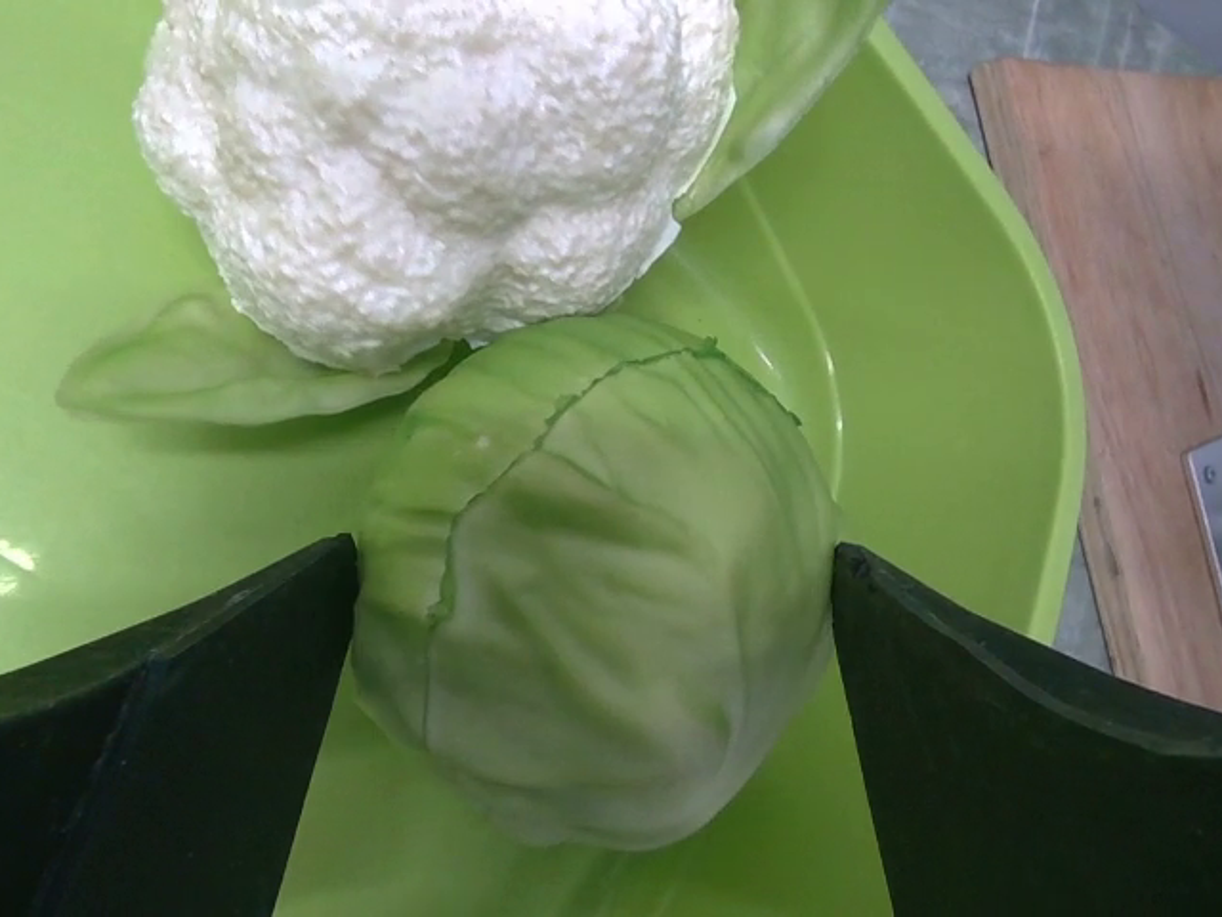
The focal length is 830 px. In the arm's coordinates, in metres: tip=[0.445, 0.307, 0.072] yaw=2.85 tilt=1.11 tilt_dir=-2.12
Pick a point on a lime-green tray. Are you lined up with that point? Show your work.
Lime-green tray: pixel (12, 526)
Where the gripper would land, going straight down: (588, 558)
Gap right in the picture ~ -0.095 m
Gap up in the picture ~ 0.006 m
Picture right, in the arm's axes = (cos(yaw), sin(yaw)) = (cos(2.85), sin(2.85)) = (-0.958, 0.287)
Picture up, in the arm's axes = (-sin(yaw), cos(yaw)) = (-0.287, -0.958)
Move = gap right * picture right + gap up * picture up = -0.095 * (-0.958, 0.287) + 0.006 * (-0.287, -0.958) = (0.089, -0.033) m
Target = tip + move = (0.445, 0.307) + (0.089, -0.033) = (0.534, 0.274) m
Distance to move = sqrt(0.089**2 + (-0.033)**2) = 0.095 m
Lined up (within 0.02 m)? 0.095 >= 0.02, so no
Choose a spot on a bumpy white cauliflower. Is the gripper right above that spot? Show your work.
Bumpy white cauliflower: pixel (428, 157)
Where the gripper would land, going straight down: (588, 558)
Gap right in the picture ~ -0.037 m
Gap up in the picture ~ 0.059 m
Picture right, in the arm's axes = (cos(yaw), sin(yaw)) = (cos(2.85), sin(2.85)) = (-0.958, 0.287)
Picture up, in the arm's axes = (-sin(yaw), cos(yaw)) = (-0.287, -0.958)
Move = gap right * picture right + gap up * picture up = -0.037 * (-0.958, 0.287) + 0.059 * (-0.287, -0.958) = (0.019, -0.067) m
Target = tip + move = (0.445, 0.307) + (0.019, -0.067) = (0.464, 0.240) m
Distance to move = sqrt(0.019**2 + (-0.067)**2) = 0.070 m
Lined up (within 0.02 m)? 0.070 >= 0.02, so no
